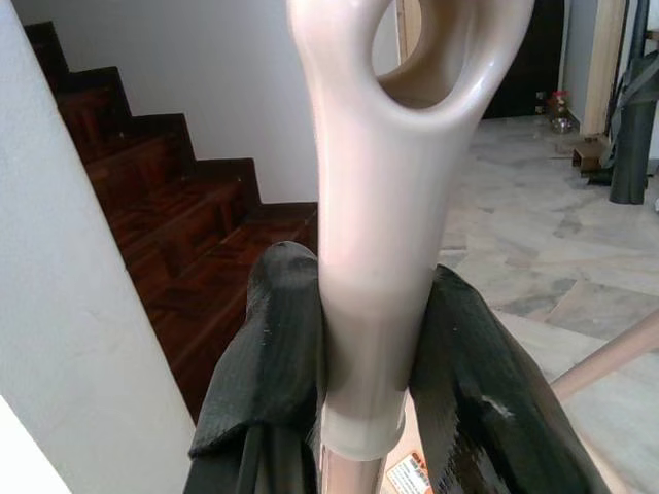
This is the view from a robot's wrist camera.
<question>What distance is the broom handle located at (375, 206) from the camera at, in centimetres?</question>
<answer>I'd estimate 6.1 centimetres.</answer>
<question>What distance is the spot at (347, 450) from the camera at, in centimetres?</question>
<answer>I'd estimate 10.0 centimetres.</answer>
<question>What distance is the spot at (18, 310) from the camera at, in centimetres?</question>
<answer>I'd estimate 31.6 centimetres.</answer>
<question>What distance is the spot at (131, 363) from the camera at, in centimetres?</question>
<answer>I'd estimate 41.7 centimetres.</answer>
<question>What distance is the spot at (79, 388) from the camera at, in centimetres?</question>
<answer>I'd estimate 36.6 centimetres.</answer>
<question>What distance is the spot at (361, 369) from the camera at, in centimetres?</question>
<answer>I'd estimate 8.0 centimetres.</answer>
